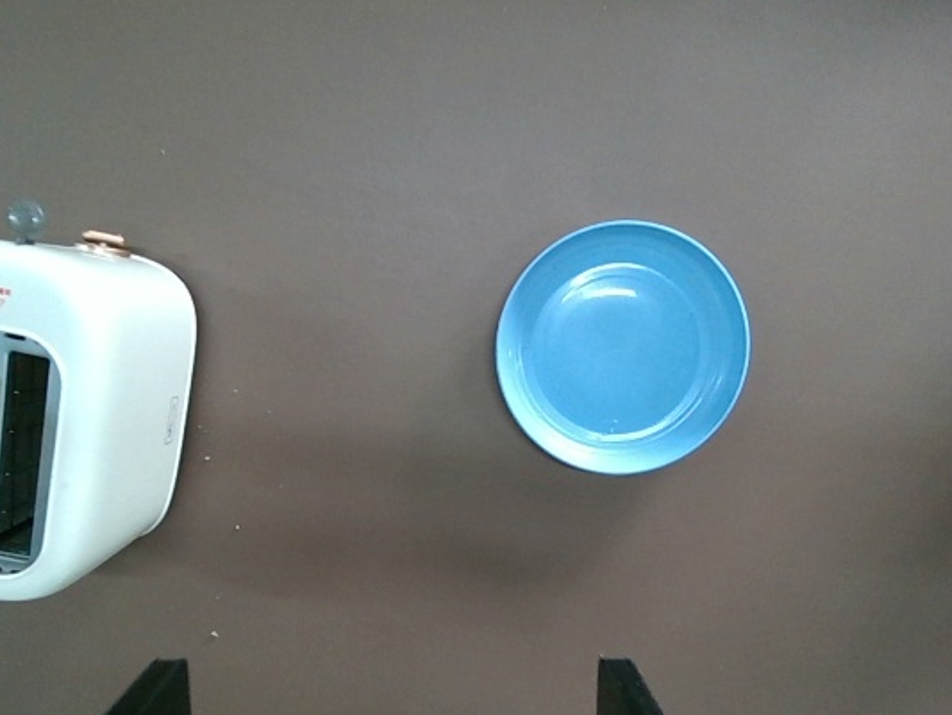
[request] Along the tool's up/down axis, how far is the blue plate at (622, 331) from the gripper's pointing line, in millimetres?
[reply] Up 92 millimeters
[request] What direction, left or right, puts the gripper in line with the blue plate?
[reply] Right
[request] I need to center on the white toaster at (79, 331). Shift left or right?
[reply] Left
[request] how far ahead of the gripper tips is the white toaster along its axis
I need it in millimetres.
[reply] 248 millimeters
[request] With 700 millimeters more along my pointing direction, would I still be short of the blue plate? Reply YES or NO.
[reply] NO
